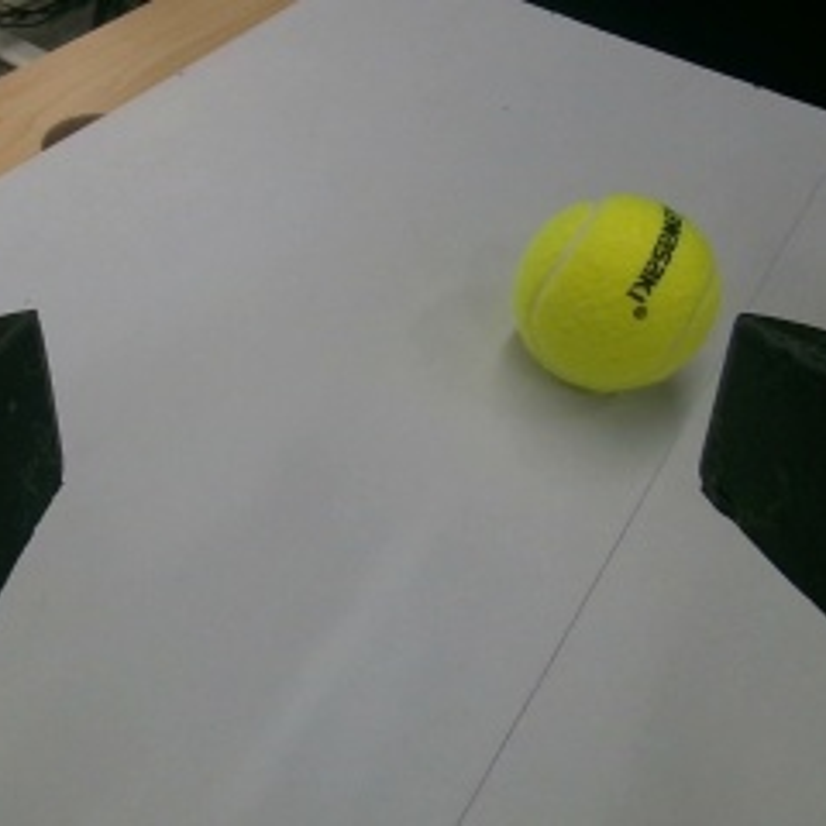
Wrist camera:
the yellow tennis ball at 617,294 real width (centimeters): 6.3
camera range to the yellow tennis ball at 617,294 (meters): 0.229
